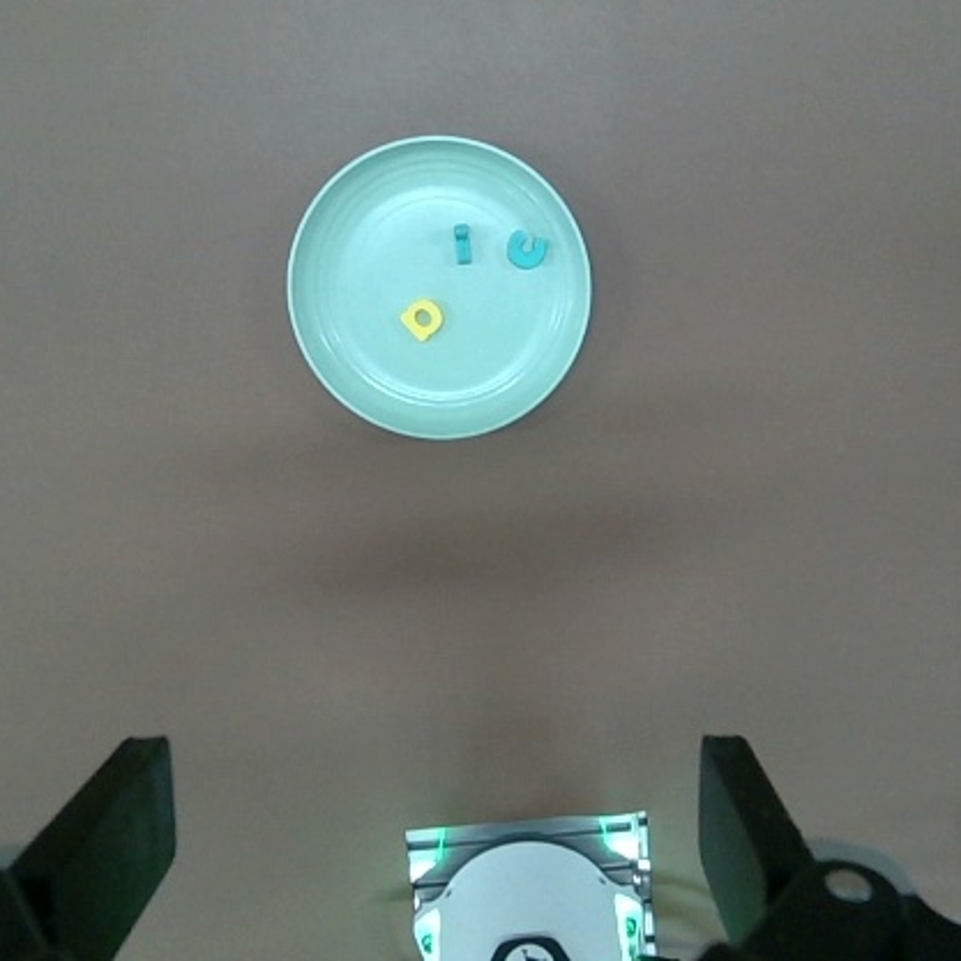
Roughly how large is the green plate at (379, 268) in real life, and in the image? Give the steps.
Physical size ≈ 19.7 cm
Opposite edges: (440, 137), (440, 439)
Size in the image = 439 − 137 = 302 px
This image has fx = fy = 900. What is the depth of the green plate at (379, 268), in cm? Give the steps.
Distance = focal length × physical size / size in the image = 900 × 19.7 / 302 = 58.7 cm
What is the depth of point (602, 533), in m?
0.655
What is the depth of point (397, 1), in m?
0.563
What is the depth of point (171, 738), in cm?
69.0
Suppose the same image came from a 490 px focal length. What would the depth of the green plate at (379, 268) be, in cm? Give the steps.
Distance = focal length × physical size / size in the image = 490 × 19.7 / 302 = 32.0 cm
